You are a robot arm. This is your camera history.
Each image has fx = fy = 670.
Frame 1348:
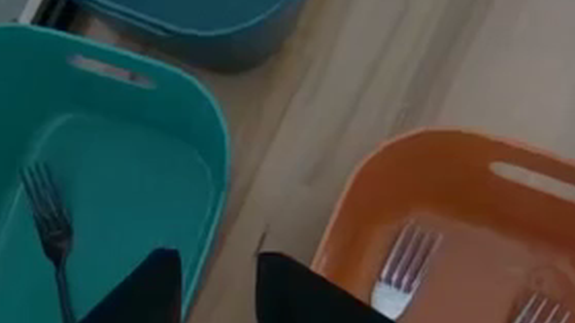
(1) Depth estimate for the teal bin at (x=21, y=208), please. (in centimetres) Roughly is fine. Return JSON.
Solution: {"answer_cm": 46}
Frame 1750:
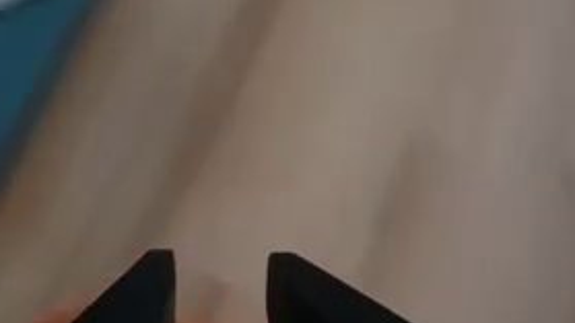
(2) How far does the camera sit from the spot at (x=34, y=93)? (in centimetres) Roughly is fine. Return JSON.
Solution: {"answer_cm": 38}
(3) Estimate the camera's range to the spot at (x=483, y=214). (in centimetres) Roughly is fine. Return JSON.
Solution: {"answer_cm": 44}
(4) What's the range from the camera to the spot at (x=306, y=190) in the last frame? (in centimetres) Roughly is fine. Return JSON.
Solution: {"answer_cm": 43}
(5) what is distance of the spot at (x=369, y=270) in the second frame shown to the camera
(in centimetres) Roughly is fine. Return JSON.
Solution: {"answer_cm": 42}
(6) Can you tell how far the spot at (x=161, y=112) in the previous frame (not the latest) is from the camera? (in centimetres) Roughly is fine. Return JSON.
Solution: {"answer_cm": 43}
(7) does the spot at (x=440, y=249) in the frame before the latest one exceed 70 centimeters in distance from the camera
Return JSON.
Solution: {"answer": false}
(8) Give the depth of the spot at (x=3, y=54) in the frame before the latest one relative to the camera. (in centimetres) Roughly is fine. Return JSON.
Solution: {"answer_cm": 39}
